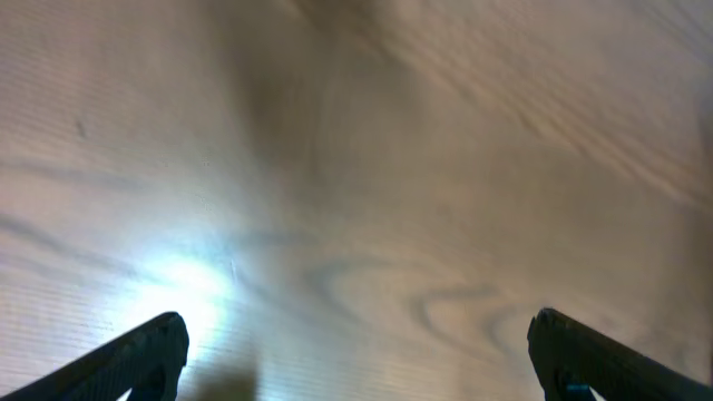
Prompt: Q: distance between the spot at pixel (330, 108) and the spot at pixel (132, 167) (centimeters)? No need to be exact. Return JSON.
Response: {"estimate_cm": 17}

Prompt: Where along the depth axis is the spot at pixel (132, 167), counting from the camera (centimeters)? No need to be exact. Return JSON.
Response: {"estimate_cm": 29}

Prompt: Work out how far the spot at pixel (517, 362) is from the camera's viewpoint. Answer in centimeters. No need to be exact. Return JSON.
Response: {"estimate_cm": 42}

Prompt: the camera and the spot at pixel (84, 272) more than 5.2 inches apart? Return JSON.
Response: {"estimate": true}

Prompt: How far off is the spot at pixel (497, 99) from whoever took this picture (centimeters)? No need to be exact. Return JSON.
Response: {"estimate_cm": 39}

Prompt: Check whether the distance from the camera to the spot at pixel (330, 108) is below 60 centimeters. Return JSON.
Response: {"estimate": true}

